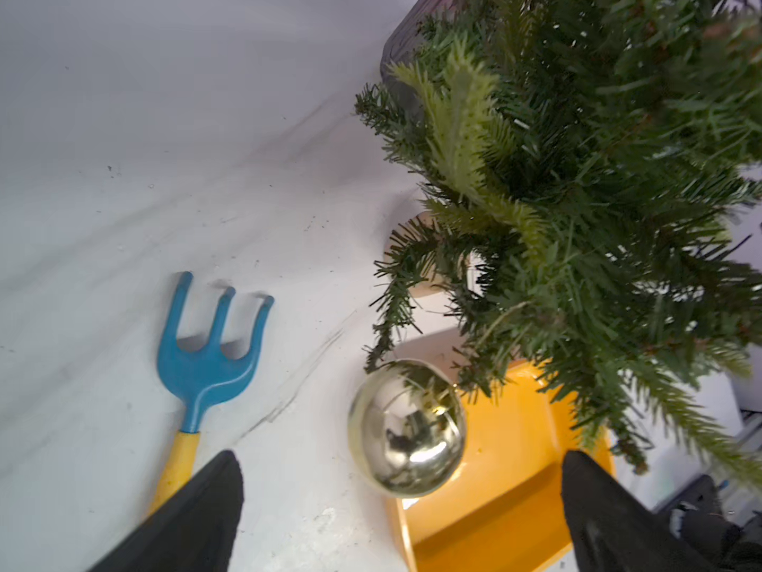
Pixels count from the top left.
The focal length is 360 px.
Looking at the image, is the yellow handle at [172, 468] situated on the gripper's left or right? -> Left.
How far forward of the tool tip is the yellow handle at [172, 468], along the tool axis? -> 107mm.
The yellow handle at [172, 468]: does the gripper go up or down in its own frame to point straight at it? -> Down.
